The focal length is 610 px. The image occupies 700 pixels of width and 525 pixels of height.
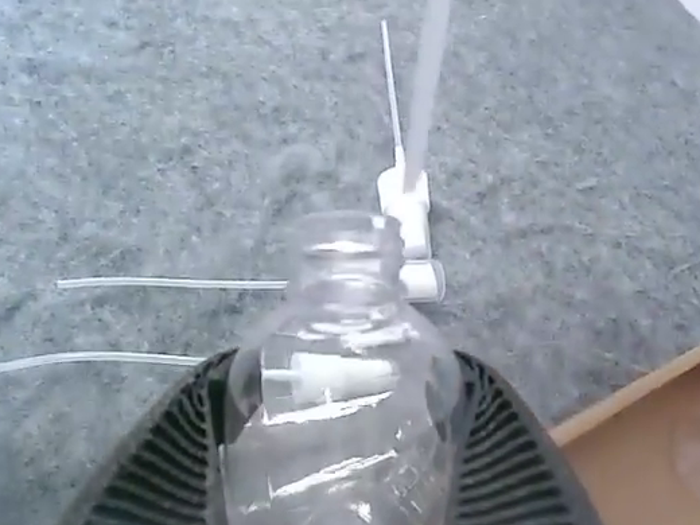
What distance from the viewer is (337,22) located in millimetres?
357

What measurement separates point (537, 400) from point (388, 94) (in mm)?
181

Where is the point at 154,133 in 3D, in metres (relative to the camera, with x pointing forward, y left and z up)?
(0.302, 0.096, 0.063)

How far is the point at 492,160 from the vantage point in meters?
0.333

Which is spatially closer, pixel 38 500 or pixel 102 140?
pixel 38 500

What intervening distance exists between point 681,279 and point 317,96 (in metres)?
0.219

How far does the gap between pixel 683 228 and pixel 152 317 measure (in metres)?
0.284

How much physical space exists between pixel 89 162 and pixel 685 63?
0.373 m

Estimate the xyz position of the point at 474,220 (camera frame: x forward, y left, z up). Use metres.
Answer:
(0.313, -0.065, 0.022)

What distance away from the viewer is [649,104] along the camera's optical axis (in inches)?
14.83

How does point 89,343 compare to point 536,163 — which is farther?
point 536,163

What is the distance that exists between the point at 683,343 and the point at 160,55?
307 millimetres

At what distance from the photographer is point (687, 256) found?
32.8cm

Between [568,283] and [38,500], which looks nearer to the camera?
[38,500]

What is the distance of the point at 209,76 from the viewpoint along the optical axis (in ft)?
1.059

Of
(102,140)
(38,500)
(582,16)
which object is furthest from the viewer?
(582,16)

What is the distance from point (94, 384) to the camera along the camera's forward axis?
246 mm

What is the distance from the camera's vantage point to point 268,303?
273 mm

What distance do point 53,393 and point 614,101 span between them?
0.343 metres

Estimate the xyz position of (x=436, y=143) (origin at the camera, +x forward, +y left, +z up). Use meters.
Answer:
(0.331, -0.048, 0.065)

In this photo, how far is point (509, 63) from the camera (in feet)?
1.217

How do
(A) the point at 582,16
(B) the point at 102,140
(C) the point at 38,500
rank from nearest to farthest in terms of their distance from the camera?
(C) the point at 38,500, (B) the point at 102,140, (A) the point at 582,16

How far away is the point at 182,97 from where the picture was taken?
314 millimetres
